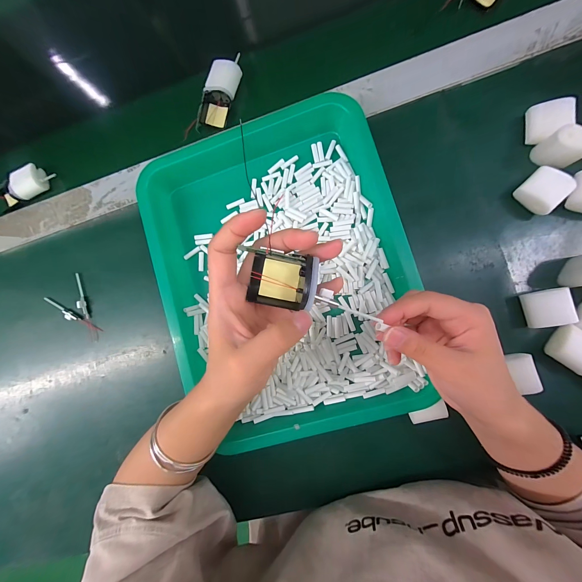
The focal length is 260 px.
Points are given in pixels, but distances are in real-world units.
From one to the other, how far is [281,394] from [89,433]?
25.5 cm

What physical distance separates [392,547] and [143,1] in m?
1.243

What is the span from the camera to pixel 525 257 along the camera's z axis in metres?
0.267

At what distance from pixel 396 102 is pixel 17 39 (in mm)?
936

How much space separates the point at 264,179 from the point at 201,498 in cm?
33.3

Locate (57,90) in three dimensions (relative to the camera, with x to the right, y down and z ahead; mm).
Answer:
(-661, -567, 731)

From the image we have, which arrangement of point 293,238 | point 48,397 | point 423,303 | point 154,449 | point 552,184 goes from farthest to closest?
1. point 48,397
2. point 552,184
3. point 154,449
4. point 423,303
5. point 293,238

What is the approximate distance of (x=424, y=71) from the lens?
28.9 cm

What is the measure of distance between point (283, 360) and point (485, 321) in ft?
0.589

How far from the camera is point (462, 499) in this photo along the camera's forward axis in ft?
0.701

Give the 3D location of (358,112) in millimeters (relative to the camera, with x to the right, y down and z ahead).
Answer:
(69, -182, 264)

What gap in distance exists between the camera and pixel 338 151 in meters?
0.292

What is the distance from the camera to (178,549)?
210mm

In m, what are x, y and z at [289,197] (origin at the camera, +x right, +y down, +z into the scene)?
(-0.002, -0.106, 0.292)

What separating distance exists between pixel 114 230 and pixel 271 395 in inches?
11.37

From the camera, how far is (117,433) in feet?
1.040

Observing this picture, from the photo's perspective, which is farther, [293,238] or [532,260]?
[532,260]

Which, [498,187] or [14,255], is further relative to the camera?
[14,255]

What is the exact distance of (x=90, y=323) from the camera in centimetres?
32.9

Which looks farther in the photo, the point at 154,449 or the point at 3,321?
the point at 3,321

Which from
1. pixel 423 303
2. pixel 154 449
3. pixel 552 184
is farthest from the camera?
pixel 552 184

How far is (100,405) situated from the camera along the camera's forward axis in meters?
0.323

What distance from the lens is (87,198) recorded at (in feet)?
1.122
